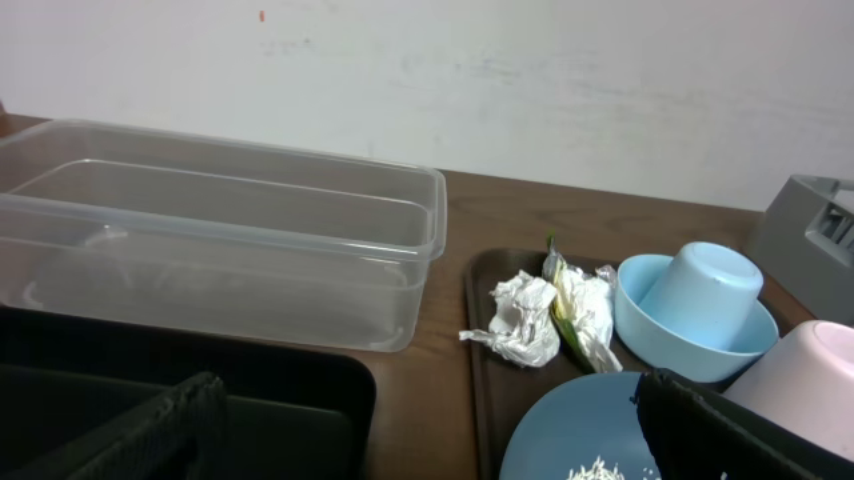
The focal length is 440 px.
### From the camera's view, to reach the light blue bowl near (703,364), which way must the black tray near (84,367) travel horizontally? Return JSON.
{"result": "right"}

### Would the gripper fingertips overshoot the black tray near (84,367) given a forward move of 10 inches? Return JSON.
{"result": true}

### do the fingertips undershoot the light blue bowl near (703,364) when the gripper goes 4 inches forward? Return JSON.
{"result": true}

